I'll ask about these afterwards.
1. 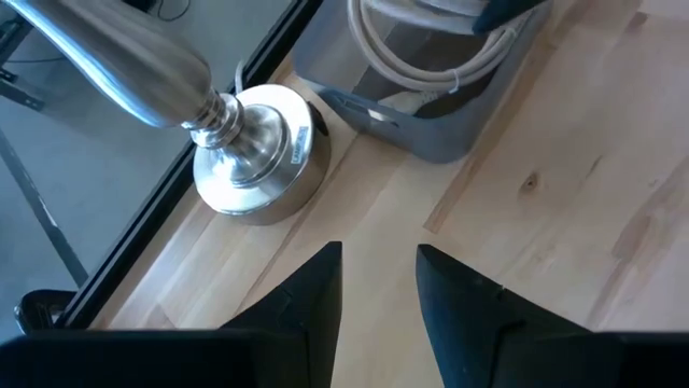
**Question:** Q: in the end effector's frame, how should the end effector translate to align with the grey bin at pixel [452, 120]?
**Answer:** Right 5.6 centimetres; up 2.6 centimetres

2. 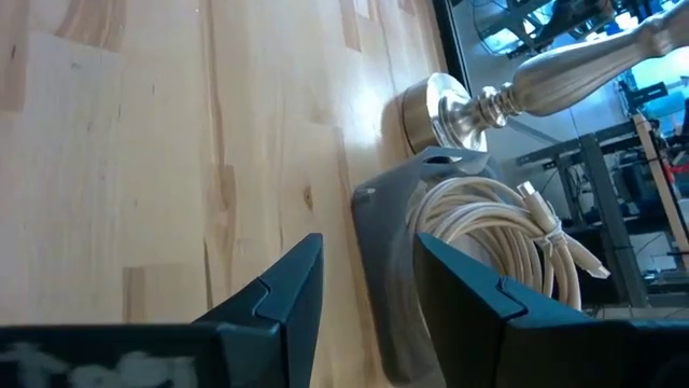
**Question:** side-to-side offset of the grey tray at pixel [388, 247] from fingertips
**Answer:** Right 2.6 centimetres

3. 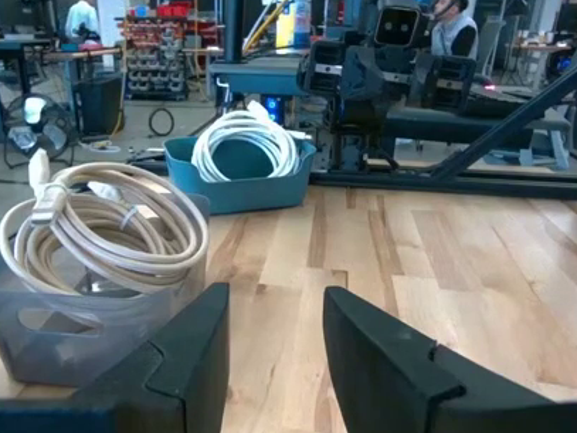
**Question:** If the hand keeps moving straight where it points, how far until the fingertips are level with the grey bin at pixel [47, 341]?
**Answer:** 17.6 centimetres

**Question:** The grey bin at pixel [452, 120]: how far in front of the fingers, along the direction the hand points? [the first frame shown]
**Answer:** 12.7 centimetres

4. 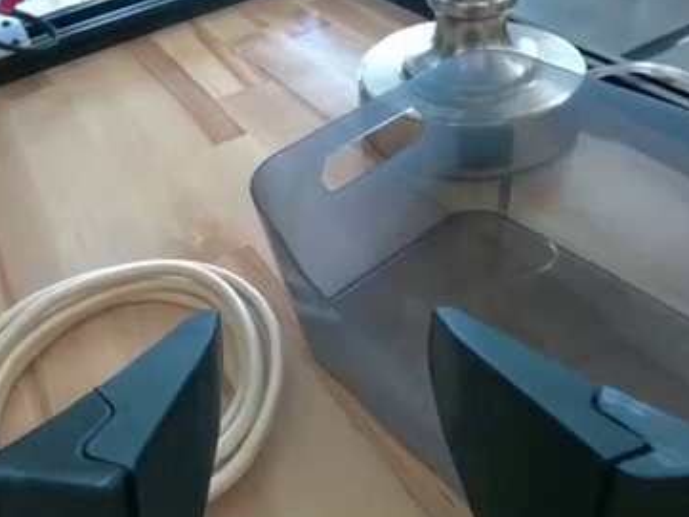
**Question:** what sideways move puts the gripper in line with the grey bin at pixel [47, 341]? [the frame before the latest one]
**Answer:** Left 14.2 centimetres

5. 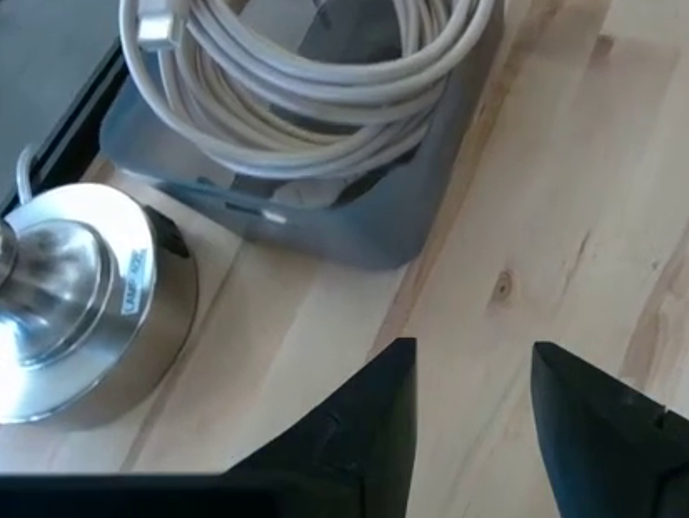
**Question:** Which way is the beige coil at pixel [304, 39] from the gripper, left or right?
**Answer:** Left

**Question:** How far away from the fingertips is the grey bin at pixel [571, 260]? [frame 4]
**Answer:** 21.4 centimetres

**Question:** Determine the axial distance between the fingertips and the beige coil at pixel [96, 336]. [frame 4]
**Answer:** 16.2 centimetres

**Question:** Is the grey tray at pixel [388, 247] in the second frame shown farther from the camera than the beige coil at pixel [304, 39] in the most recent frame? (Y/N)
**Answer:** N

